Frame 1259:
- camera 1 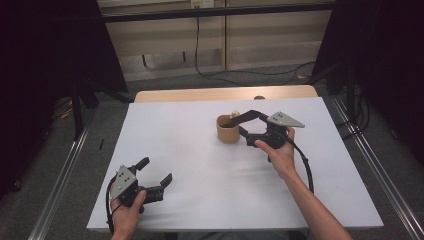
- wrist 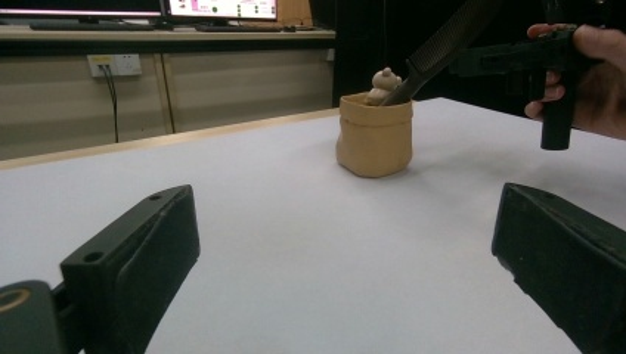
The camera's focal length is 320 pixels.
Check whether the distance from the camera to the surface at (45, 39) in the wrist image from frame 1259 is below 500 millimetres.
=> nope
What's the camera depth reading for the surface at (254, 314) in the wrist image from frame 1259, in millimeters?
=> 184 millimetres
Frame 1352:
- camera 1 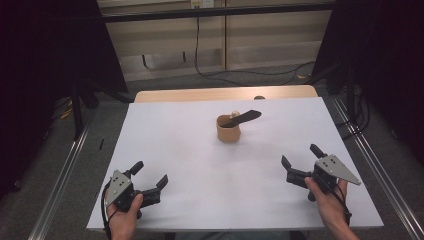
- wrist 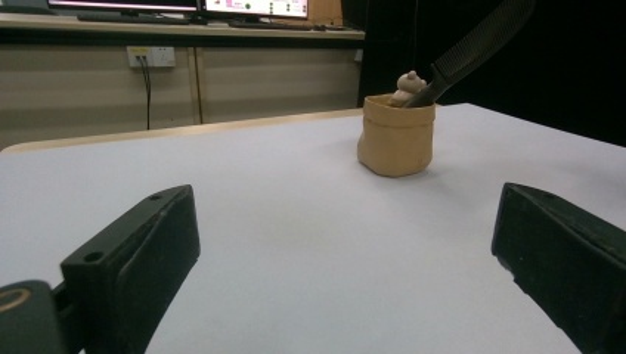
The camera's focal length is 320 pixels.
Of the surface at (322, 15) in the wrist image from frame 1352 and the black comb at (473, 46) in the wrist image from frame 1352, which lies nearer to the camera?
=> the black comb at (473, 46) in the wrist image from frame 1352
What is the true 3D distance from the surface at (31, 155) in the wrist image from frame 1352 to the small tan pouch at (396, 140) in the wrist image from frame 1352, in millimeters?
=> 391 millimetres
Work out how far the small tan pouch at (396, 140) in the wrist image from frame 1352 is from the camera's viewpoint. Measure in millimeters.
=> 331 millimetres
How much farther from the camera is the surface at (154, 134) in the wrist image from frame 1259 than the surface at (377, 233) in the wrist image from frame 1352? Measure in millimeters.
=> 1162 millimetres
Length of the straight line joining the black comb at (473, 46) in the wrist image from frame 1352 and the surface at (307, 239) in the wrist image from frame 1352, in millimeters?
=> 244 millimetres
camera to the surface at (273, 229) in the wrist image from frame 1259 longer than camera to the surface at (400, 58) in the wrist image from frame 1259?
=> nope
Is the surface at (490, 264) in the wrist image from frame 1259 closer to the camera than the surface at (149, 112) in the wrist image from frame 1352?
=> yep
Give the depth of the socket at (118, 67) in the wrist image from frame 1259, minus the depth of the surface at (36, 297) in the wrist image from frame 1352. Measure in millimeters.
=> 1177 millimetres
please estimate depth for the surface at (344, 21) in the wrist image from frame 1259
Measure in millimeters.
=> 1383 millimetres
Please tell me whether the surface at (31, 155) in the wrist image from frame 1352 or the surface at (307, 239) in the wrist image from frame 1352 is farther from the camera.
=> the surface at (31, 155) in the wrist image from frame 1352
